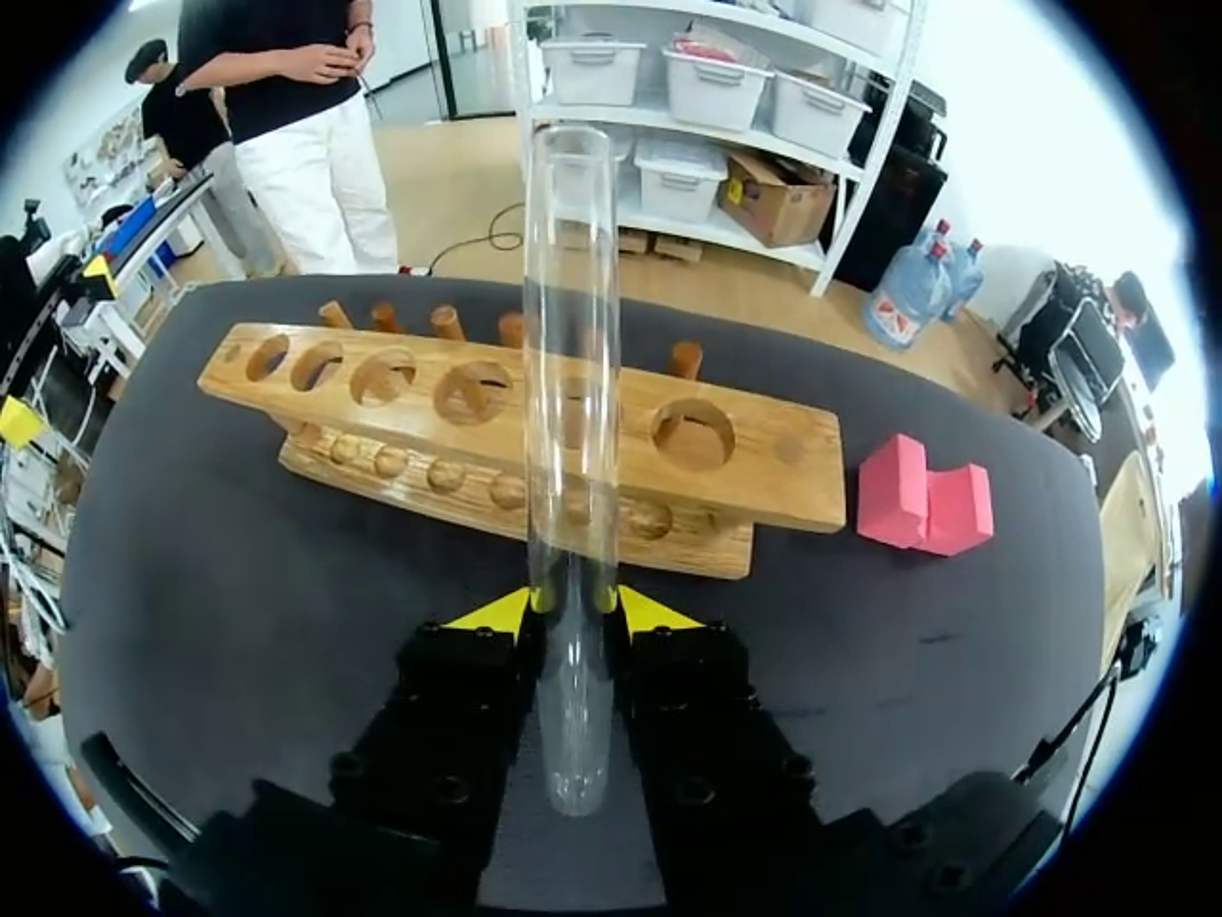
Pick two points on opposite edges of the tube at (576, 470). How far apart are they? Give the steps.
True size ≈ 1.9 cm
Edge pixels: (527, 470), (615, 470)
Size in pixels = 615 − 527 = 88 px
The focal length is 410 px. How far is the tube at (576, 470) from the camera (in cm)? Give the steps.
Depth = focal length × true size / size in pixels = 410 × 1.9 / 88 = 8.9 cm
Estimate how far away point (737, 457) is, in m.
0.096
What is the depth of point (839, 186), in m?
1.040
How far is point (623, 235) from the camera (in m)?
1.379
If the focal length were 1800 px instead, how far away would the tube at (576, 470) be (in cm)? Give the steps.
Depth = focal length × true size / size in pixels = 1800 × 1.9 / 88 = 38.9 cm
